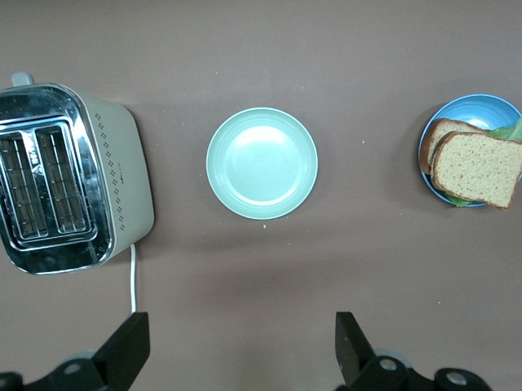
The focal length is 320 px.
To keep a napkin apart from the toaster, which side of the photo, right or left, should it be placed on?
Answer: right
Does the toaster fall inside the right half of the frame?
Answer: no
